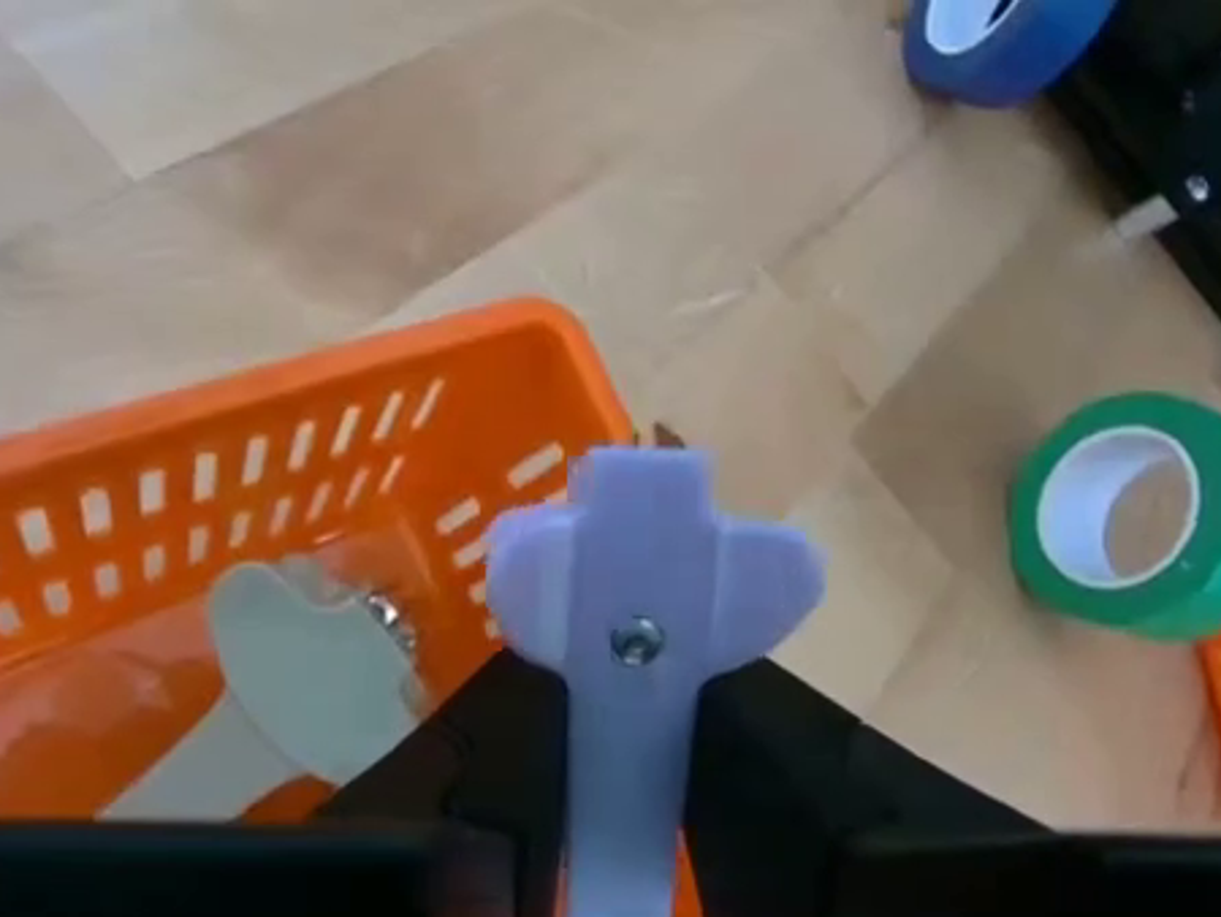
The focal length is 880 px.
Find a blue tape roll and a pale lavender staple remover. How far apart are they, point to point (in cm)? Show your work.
Blue tape roll: at (999, 42), depth ≈ 26.7 cm
Pale lavender staple remover: at (638, 611), depth ≈ 8.7 cm
Difference across the image ≈ 20.1 cm
Depth difference = 26.7 − 8.7 = 18.0 cm
Distance = √(difference across the image² + depth difference²) = √(20.1² + 18.0²) = 27.0 cm
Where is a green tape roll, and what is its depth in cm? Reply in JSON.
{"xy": [1154, 516], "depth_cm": 21.8}
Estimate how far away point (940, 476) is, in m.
0.244
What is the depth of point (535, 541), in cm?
8.6
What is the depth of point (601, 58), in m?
0.234
